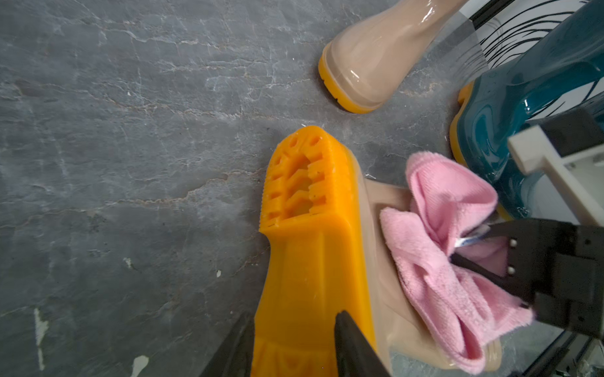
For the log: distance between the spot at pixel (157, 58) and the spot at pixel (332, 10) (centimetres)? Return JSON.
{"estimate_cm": 23.6}

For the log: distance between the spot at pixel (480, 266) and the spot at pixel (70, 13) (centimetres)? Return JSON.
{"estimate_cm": 35.9}

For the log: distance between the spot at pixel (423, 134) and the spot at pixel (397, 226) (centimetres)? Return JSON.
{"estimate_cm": 19.7}

